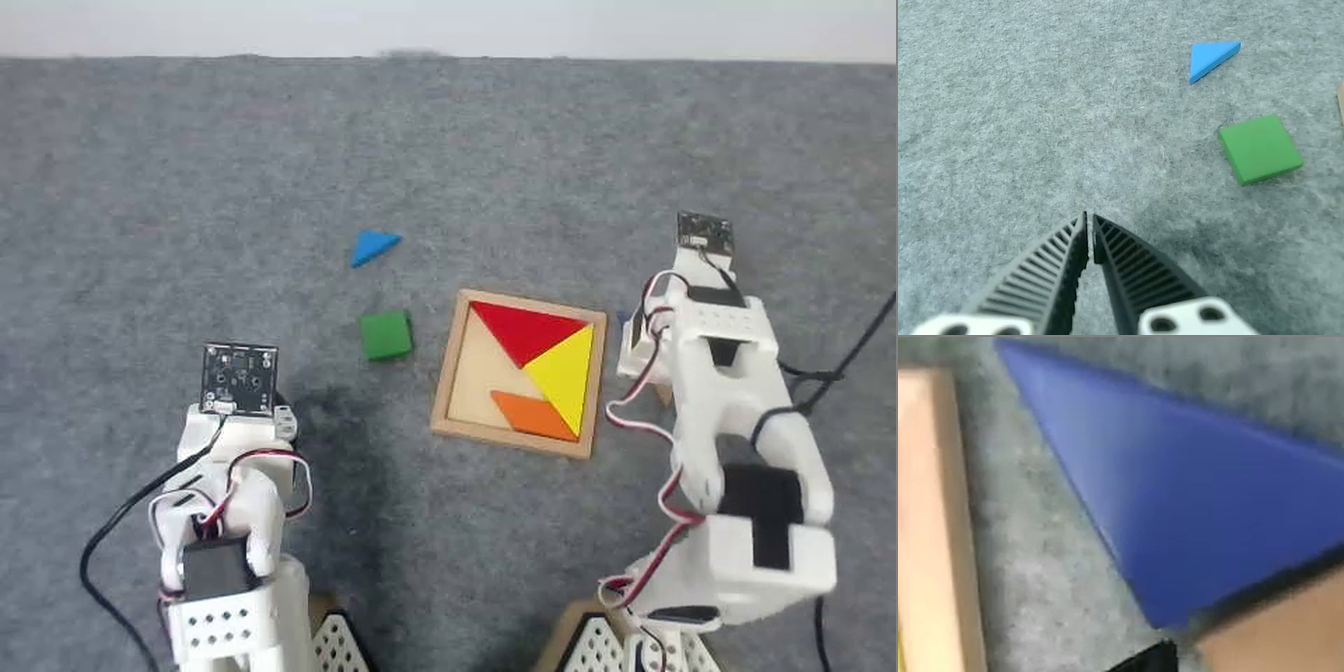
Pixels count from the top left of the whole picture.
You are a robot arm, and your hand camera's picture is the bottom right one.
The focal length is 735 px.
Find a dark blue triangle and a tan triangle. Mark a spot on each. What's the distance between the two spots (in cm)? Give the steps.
Dark blue triangle: at (1199, 497), depth ≈ 10.9 cm
Tan triangle: at (1295, 649), depth ≈ 12.0 cm
Offset across the image ≈ 2.8 cm
Depth offset = 12.0 − 10.9 = 1.1 cm
Straight-line distance = √(offset across the image² + depth offset²) = √(2.8² + 1.1²) = 3.0 cm
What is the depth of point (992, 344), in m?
0.112
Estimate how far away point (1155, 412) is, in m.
0.106
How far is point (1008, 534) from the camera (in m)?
0.121
